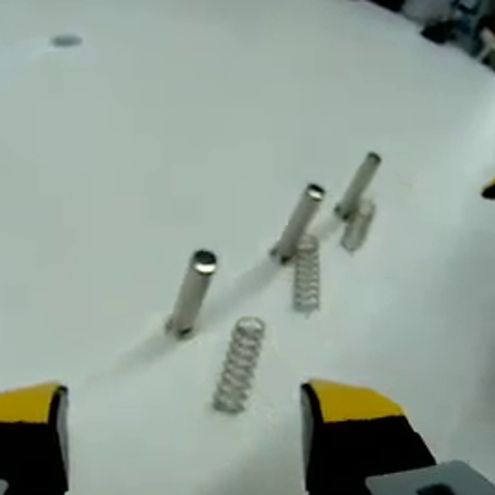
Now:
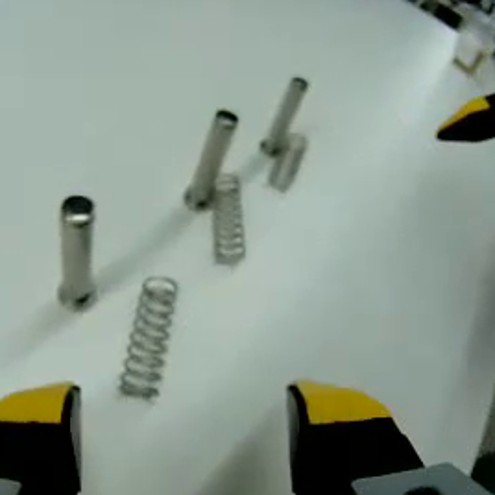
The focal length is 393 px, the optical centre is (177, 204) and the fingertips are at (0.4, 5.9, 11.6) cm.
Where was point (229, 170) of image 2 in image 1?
[310, 232]
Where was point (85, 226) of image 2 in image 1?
[209, 275]
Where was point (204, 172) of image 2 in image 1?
[290, 234]
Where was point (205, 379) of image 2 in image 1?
[280, 402]
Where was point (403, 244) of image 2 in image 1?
[450, 300]
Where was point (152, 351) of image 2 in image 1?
[241, 376]
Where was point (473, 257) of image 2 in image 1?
out of view
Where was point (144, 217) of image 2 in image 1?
[237, 265]
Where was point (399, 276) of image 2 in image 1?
[444, 327]
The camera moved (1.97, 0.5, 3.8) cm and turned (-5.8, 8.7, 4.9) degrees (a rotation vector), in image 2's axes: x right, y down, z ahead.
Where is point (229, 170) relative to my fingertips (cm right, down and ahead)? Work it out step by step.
Match in image 1: (310, 232)
Lens distortion: too large to triangulate
Depth by eye ≈ 24.3 cm
Right of the camera = (x − centre x) × depth ÷ focal length = (229 − 177) × 24.3 ÷ 393 = 3.2 cm
Down from the camera = (y − centre y) × depth ÷ focal length = (170 − 204) × 24.3 ÷ 393 = -2.1 cm
From the fingertips = (right, down, depth) − fingertips = (3.2, -2.1, 24.3) − (0.4, 5.9, 11.6) = (2.8, -8.0, 12.7) cm
If I closed now, would that point be between the fingertips? no
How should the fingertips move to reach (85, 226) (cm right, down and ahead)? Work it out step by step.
Match in image 1: (209, 275)
Lens distortion: small
Without the rotation = (209, 275) rotated by (5.8, -8.7, -4.9) degrees = (153, 234)
Parallax in x = 153 − 85 = 68 px
Pixels from centre = 153 − 177 = -24 px
Depth = (focal length × move right − pixels from centre × move ahead) ÷ parallax = (393 × 1.97 − (-24) × 3.8) ÷ 68 = (774.21 − (-91.2)) ÷ 68 = 865.41 ÷ 68 = 12.7 cm
Right of the camera = (x − centre x) × depth ÷ focal length = (85 − 177) × 12.7 ÷ 393 = -3.0 cm
Down from the camera = (y − centre y) × depth ÷ focal length = (226 − 204) × 12.7 ÷ 393 = 0.7 cm
From the fingertips = (right, down, depth) − fingertips = (-3.0, 0.7, 12.7) − (0.4, 5.9, 11.6) = (-3.4, -5.2, 1.1) cm
If I closed now, would that point be between the fingertips? no
